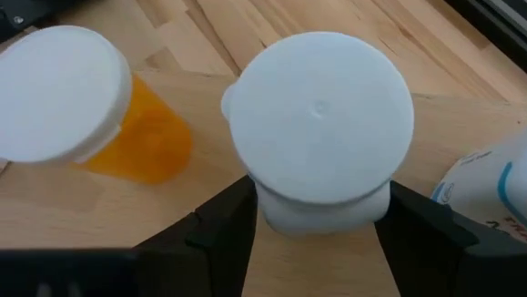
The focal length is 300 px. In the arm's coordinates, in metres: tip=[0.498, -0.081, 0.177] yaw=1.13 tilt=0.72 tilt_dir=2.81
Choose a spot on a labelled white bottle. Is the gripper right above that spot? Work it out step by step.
Labelled white bottle: pixel (519, 188)
Where the gripper would land: (317, 184)
Gap right in the image ≈ 0.055 m
Gap up in the image ≈ -0.006 m
Image right, in the arm's axes = (cos(yaw), sin(yaw)) = (cos(1.13), sin(1.13)) = (0.427, 0.904)
Image up, in the arm's axes = (-sin(yaw), cos(yaw)) = (-0.904, 0.427)
Move = gap right × image right + gap up × image up = 0.055 × (0.427, 0.904) + (-0.006) × (-0.904, 0.427) = (0.029, 0.047) m
Target = tip + move = (0.498, -0.081) + (0.029, 0.047) = (0.527, -0.034) m
Length of the move = √(0.029² + 0.047²) = 0.055 m
Lined up (within 0.02 m)? 0.055 ≥ 0.02, so no
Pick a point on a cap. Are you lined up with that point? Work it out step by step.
Cap: pixel (319, 119)
Where the gripper would land: (317, 184)
Gap right in the image ≈ 0.000 m
Gap up in the image ≈ 0.004 m
Image right, in the arm's axes = (cos(yaw), sin(yaw)) = (cos(1.13), sin(1.13)) = (0.427, 0.904)
Image up, in the arm's axes = (-sin(yaw), cos(yaw)) = (-0.904, 0.427)
Move = gap right × image right + gap up × image up = 0.000 × (0.427, 0.904) + 0.004 × (-0.904, 0.427) = (-0.004, 0.002) m
Target = tip + move = (0.498, -0.081) + (-0.004, 0.002) = (0.494, -0.079) m
Length of the move = √((-0.004)² + 0.002²) = 0.004 m
Lined up (within 0.02 m)? 0.004 < 0.02, so yes
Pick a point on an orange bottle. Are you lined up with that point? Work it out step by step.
Orange bottle: pixel (136, 142)
Where the gripper would land: (317, 184)
Gap right in the image ≈ -0.065 m
Gap up in the image ≈ 0.014 m
Image right, in the arm's axes = (cos(yaw), sin(yaw)) = (cos(1.13), sin(1.13)) = (0.427, 0.904)
Image up, in the arm's axes = (-sin(yaw), cos(yaw)) = (-0.904, 0.427)
Move = gap right × image right + gap up × image up = -0.065 × (0.427, 0.904) + 0.014 × (-0.904, 0.427) = (-0.040, -0.053) m
Target = tip + move = (0.498, -0.081) + (-0.040, -0.053) = (0.458, -0.134) m
Length of the move = √((-0.040)² + (-0.053)²) = 0.066 m
Lined up (within 0.02 m)? 0.066 ≥ 0.02, so no
